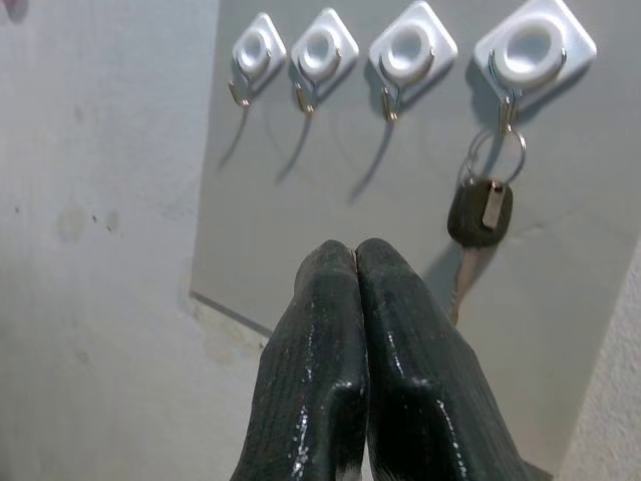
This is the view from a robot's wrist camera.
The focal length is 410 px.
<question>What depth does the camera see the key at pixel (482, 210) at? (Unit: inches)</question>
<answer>7.6 in</answer>
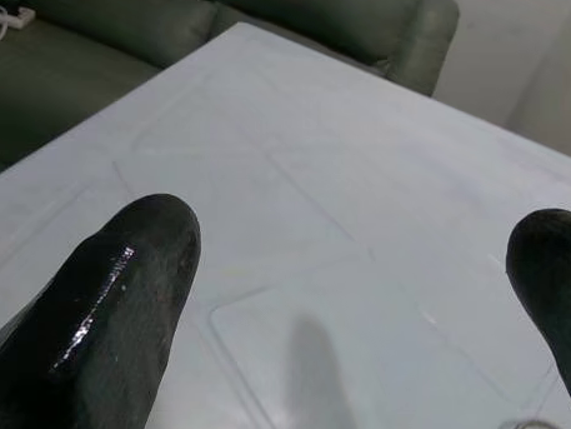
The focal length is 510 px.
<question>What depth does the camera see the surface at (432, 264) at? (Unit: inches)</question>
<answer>11.8 in</answer>
